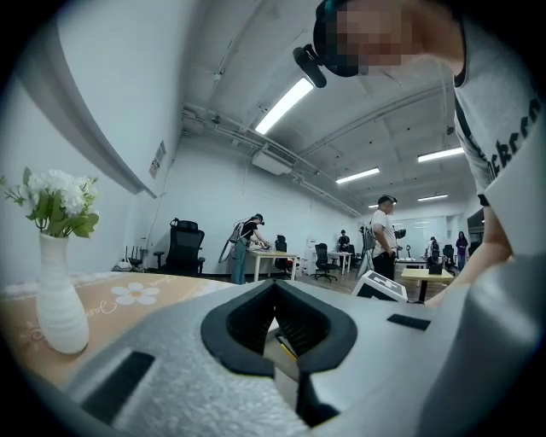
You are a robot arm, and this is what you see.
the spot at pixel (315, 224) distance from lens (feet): 14.0
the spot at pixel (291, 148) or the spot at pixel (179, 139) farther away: spot at pixel (291, 148)
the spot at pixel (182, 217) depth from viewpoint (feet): 7.2
